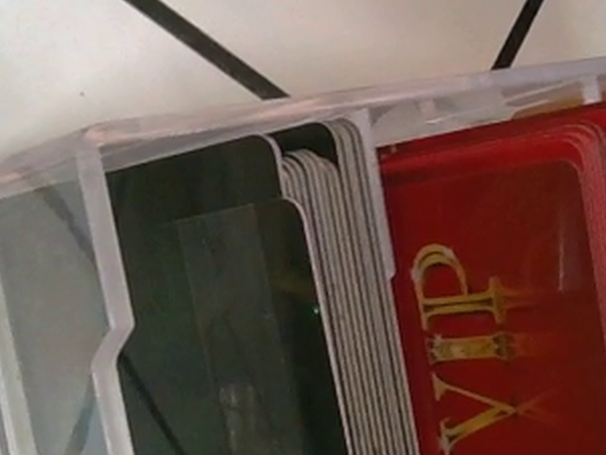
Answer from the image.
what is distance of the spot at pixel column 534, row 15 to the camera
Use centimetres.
18
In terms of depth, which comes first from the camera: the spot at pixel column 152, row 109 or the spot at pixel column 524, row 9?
spot at pixel column 152, row 109
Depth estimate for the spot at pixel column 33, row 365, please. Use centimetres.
13
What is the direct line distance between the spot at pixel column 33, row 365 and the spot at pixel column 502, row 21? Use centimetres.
12
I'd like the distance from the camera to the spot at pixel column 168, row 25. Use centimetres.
14
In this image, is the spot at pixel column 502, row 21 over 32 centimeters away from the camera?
No.
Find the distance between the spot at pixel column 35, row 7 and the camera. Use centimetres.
14
